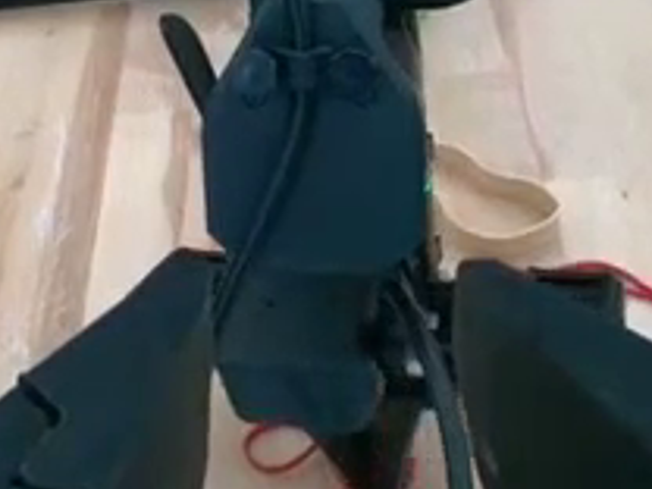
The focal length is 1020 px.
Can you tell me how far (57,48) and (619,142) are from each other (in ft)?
1.159

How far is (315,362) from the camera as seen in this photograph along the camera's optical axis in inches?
11.13

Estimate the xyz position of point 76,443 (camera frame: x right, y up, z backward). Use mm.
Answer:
(-16, -13, -66)

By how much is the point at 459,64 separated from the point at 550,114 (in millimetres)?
65

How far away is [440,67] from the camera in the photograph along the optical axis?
1.979 ft

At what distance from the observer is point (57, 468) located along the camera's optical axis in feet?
0.204

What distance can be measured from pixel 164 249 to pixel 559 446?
17.69 inches

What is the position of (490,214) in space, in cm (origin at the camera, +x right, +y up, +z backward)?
(8.1, 1.6, -52.1)

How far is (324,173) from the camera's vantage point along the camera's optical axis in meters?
0.245

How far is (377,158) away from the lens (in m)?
0.243

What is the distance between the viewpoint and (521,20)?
0.627 metres

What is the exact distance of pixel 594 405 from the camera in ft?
0.251

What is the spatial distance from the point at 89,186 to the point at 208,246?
0.089 m

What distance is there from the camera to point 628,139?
1.806 feet

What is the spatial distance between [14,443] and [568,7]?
0.612 meters

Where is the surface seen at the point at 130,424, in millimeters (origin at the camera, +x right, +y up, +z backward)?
(-13, -12, -68)

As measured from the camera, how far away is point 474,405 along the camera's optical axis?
10.1 cm

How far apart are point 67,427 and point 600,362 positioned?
0.135 feet
